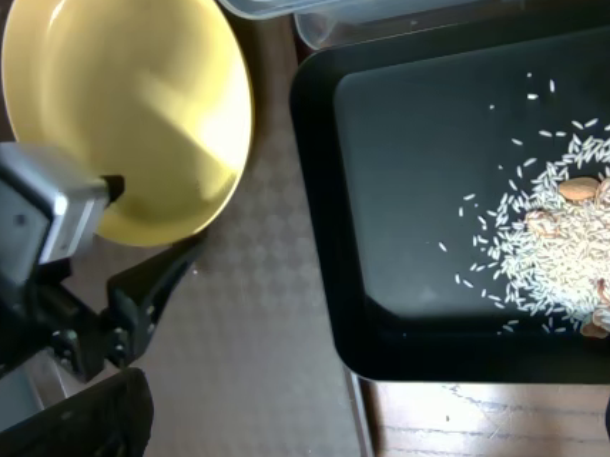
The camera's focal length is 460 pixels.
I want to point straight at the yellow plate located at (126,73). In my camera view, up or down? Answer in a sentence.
That's a move up.

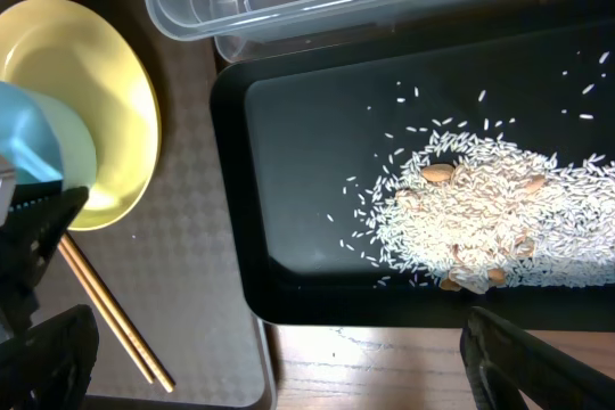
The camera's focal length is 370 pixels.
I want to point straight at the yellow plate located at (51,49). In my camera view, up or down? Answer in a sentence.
That's a move up.

